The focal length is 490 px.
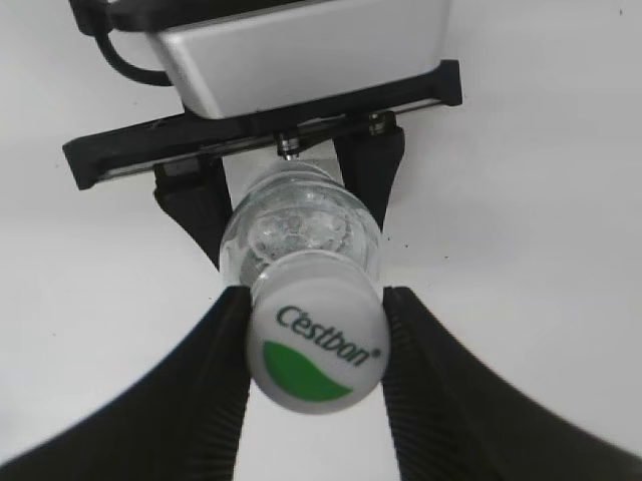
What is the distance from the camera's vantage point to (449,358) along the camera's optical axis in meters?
0.085

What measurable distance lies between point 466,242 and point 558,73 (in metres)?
0.105

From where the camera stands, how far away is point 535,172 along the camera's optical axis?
0.924 ft

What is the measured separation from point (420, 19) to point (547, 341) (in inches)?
9.57

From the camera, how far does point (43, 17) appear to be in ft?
0.821

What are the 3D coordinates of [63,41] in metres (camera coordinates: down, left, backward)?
(-0.092, 0.132, -0.253)

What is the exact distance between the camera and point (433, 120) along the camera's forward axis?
0.899 feet

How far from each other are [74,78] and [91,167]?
9.2 centimetres

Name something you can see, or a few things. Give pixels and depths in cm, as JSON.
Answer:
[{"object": "cap", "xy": [317, 343], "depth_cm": 10.3}]

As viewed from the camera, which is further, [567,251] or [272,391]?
[567,251]

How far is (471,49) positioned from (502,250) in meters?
0.114

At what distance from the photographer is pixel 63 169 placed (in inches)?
10.36

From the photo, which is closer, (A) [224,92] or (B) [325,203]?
(A) [224,92]

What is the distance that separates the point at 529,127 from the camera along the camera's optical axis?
0.910ft

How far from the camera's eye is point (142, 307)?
27.8 centimetres

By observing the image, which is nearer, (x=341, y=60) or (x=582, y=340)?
(x=341, y=60)

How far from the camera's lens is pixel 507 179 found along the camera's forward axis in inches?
11.08

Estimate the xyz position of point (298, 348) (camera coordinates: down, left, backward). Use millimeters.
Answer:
(26, 5, -103)
